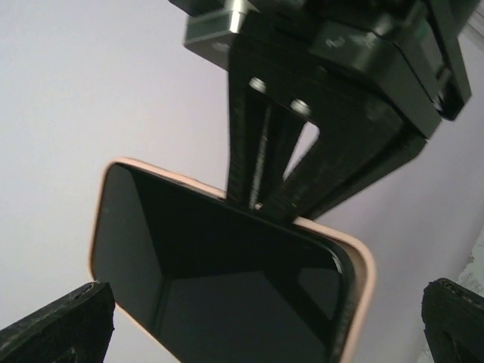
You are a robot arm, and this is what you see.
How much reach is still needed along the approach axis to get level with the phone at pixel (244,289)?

roughly 2.2 cm

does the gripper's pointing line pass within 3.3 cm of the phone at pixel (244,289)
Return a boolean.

true

